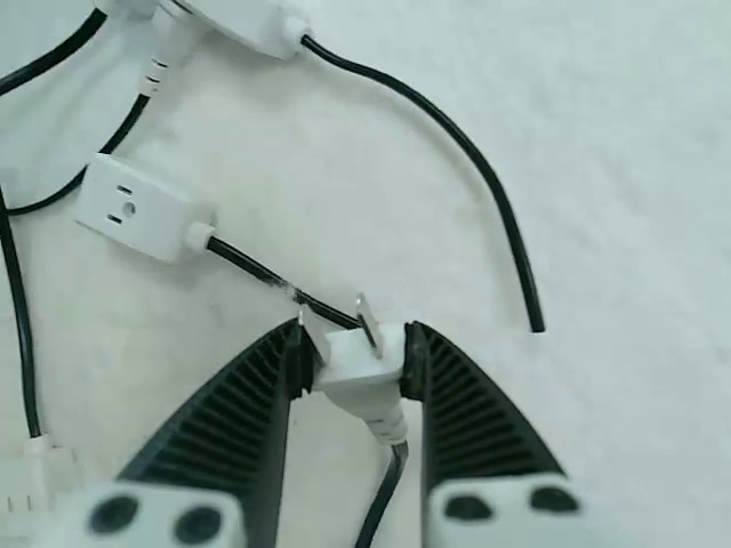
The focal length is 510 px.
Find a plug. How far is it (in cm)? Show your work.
Pixel: (145, 214)
Edges: (82, 185), (207, 240)
Apparent size = √((207 − 82)² + (240 − 185)²) = 137 px
Actual size ≈ 5.5 cm
Depth = focal length × actual size / apparent size = 510 × 5.5 / 137 = 20.5 cm
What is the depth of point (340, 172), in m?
0.195
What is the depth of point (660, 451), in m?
0.163
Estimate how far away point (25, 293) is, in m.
0.246
